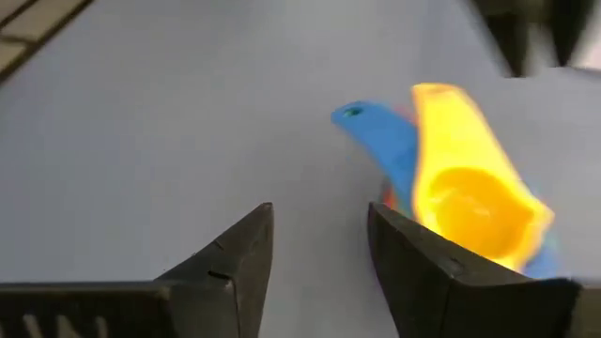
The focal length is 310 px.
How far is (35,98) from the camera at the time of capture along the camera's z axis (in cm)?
28.9

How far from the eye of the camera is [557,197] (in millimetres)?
218

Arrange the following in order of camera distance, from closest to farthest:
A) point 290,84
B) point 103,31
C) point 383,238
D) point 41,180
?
point 383,238
point 41,180
point 290,84
point 103,31

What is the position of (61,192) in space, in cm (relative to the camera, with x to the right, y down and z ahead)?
(-18.0, 1.5, 22.9)

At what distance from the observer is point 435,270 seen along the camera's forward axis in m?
0.07

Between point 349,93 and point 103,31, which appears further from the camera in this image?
point 103,31

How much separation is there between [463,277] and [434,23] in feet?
1.25

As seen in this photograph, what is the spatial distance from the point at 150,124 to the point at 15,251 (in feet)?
0.43

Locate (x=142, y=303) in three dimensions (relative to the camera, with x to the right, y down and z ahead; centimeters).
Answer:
(-1.8, 1.5, 3.5)

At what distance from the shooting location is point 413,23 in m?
0.36

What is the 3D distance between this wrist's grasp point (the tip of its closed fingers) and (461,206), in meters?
0.07

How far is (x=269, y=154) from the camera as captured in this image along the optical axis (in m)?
0.25

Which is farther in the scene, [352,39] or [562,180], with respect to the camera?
[352,39]

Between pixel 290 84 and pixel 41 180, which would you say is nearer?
pixel 41 180

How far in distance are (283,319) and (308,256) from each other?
0.04m

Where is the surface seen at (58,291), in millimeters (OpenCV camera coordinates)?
(-27, 14, 34)

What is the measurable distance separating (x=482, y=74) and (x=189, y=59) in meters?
0.30

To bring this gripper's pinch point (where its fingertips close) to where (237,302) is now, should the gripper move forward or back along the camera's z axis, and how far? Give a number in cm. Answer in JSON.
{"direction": "back", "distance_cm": 4.9}

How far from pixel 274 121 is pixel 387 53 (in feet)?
0.50

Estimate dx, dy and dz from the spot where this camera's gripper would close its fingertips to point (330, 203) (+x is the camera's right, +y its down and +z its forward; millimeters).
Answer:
(11, 5, 116)

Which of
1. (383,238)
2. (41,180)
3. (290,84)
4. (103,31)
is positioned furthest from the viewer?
(103,31)

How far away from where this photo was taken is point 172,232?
8.37 inches

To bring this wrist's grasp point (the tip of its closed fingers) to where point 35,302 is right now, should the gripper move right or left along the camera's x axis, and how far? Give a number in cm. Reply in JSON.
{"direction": "left", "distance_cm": 4.0}

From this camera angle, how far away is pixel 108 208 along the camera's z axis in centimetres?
22.2

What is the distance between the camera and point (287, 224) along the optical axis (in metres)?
0.22

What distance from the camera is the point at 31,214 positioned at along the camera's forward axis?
0.716ft

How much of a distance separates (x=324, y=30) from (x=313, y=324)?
1.011 feet
